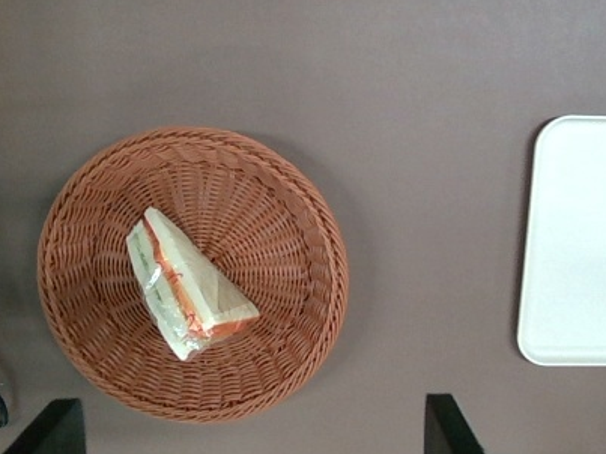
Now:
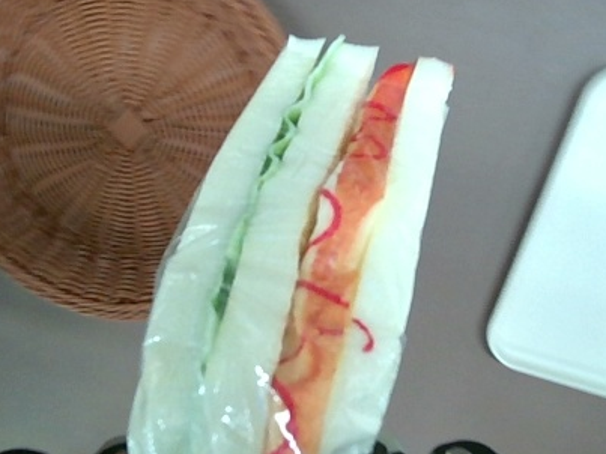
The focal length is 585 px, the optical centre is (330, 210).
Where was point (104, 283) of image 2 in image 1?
[212, 393]
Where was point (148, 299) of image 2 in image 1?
[252, 396]
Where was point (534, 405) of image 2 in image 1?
[572, 388]
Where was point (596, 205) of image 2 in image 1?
[570, 222]
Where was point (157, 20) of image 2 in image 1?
[200, 184]
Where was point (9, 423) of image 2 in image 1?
out of view
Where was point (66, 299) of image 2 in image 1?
[187, 415]
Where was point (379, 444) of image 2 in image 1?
on the gripper
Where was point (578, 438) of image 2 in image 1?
out of view
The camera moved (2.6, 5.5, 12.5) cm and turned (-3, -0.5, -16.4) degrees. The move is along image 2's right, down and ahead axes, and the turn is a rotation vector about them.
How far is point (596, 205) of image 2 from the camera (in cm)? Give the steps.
Match in image 1: (570, 222)
Lens distortion: small
With the camera's turn undone = (570, 222) rotated by (3, 0.5, 16.4) degrees = (566, 260)
Disparity in y = 260 − 205 = 55 px
Pixels from centre = 260 − 210 = 50 px
Depth = (focal length × move down − pixels from centre × move ahead) / disparity = (585 × 5.5 − 50 × 12.5) / 55 = (3217.5 − 625) / 55 = 2592.5 / 55 = 47.1 cm
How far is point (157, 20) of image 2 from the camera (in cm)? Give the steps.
Match in image 1: (200, 184)
Lens distortion: small
With the camera's turn undone = (200, 184) rotated by (3, 0.5, 16.4) degrees = (222, 119)
Disparity in y = 119 − 20 = 99 px
Pixels from centre = 119 − 210 = -91 px
Depth = (focal length × move down − pixels from centre × move ahead) / disparity = (585 × 5.5 − (-91) × 12.5) / 99 = (3217.5 − (-1137.5)) / 99 = 4355 / 99 = 44.0 cm
